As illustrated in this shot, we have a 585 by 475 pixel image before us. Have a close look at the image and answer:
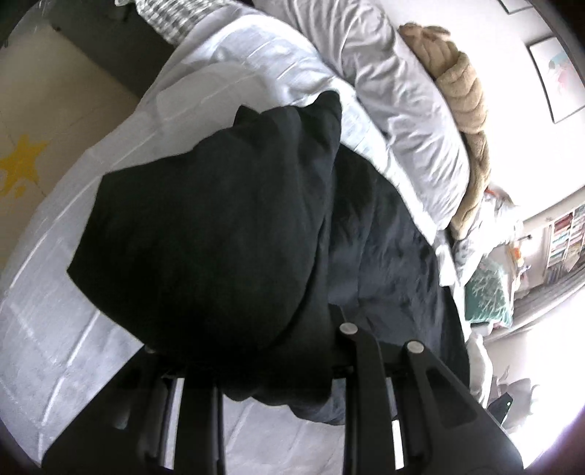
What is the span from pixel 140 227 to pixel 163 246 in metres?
0.013

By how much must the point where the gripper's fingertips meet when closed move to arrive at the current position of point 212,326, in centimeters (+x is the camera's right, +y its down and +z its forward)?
(-2.5, -0.1, -5.8)

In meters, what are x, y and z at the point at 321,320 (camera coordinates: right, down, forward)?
(0.015, 0.035, 0.084)

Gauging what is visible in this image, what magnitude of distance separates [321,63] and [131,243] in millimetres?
492

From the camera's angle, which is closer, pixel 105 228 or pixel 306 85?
pixel 105 228

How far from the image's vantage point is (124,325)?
65 mm

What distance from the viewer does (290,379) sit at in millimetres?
67

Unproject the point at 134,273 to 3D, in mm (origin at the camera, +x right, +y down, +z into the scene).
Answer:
(-57, 16, 72)

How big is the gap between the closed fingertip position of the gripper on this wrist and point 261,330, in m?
0.053

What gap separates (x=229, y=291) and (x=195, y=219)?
34 mm

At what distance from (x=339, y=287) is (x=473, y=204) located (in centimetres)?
61.6

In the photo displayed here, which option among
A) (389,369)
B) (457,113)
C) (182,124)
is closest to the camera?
(389,369)

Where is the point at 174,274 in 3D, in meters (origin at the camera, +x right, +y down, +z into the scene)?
(-0.040, 0.015, 0.076)

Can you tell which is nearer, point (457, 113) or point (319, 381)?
point (319, 381)

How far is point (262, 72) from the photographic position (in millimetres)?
281

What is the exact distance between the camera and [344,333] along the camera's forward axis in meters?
0.078

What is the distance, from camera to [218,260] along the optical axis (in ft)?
0.281

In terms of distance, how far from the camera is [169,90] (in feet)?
0.605

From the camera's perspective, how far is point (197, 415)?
4.2cm

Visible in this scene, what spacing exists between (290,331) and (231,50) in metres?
0.396

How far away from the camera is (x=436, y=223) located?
0.546 m

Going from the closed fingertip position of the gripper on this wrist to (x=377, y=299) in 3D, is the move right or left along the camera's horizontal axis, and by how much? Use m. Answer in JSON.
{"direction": "right", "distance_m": 0.110}

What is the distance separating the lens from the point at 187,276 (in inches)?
3.05

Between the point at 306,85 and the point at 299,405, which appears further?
the point at 306,85

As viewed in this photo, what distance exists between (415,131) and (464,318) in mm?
773

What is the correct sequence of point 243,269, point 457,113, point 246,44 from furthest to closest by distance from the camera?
point 457,113 > point 246,44 > point 243,269

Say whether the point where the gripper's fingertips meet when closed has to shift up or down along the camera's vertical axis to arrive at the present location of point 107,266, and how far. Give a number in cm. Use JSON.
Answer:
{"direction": "up", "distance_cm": 2.2}
